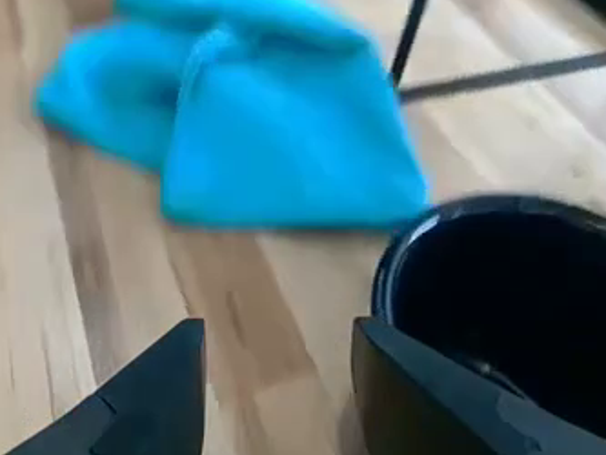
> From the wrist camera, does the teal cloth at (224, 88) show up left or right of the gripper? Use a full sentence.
The lateral correction needed for the teal cloth is to the left.
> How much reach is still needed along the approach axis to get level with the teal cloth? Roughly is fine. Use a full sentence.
In the gripper's forward direction, the gap from the tips to the teal cloth measures 229 millimetres.
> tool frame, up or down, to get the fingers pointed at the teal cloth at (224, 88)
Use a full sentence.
To aim directly at the teal cloth at (224, 88), the end effector must shift, in its own frame, up.
